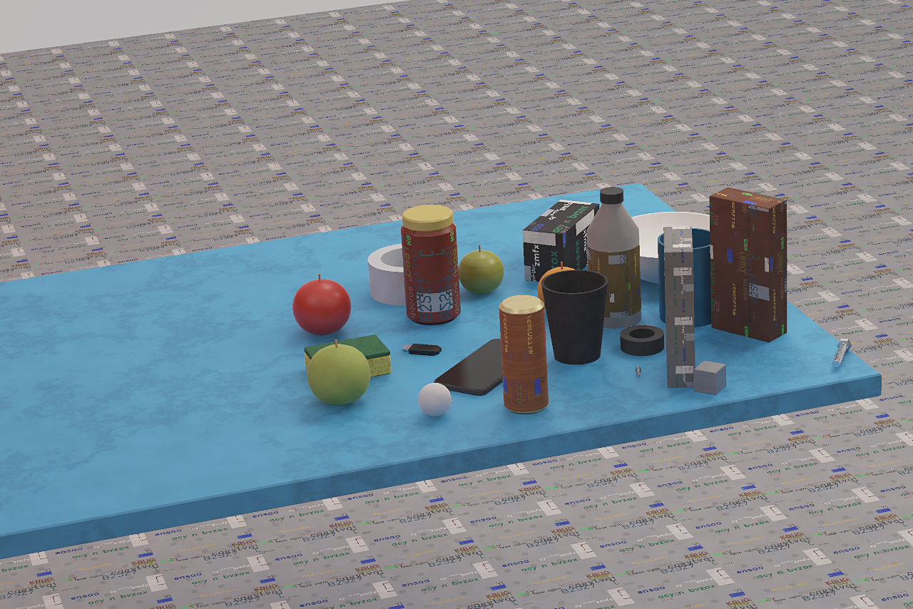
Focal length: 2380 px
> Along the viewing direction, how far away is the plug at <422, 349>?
about 9.8 feet
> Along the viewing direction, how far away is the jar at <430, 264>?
about 10.0 feet
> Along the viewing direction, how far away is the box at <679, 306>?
about 9.2 feet
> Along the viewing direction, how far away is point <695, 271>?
about 9.8 feet
